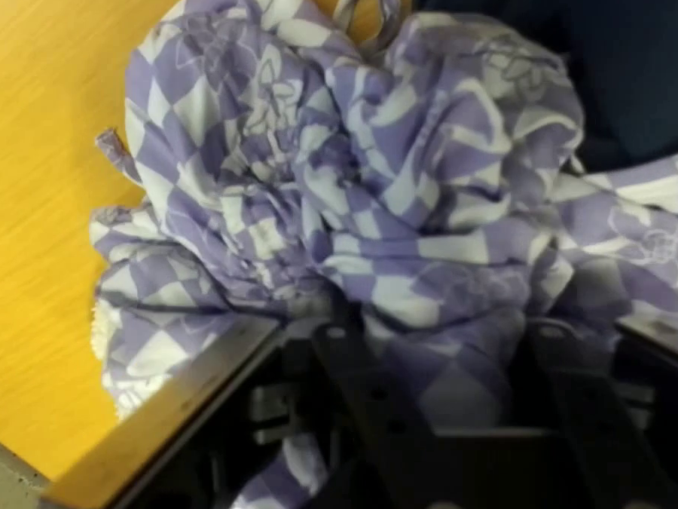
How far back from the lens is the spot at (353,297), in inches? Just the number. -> 5.3
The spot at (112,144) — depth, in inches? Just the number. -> 8.4
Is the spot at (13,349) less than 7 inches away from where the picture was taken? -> no
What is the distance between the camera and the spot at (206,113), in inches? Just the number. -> 5.8
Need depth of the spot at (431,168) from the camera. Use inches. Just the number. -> 5.2
